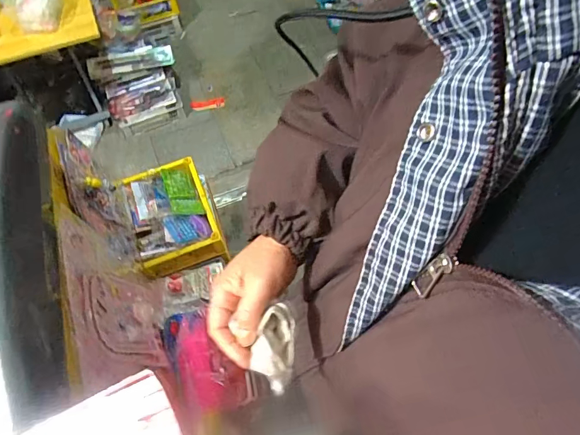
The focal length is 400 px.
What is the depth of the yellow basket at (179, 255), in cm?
112.7
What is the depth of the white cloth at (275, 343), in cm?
34.2
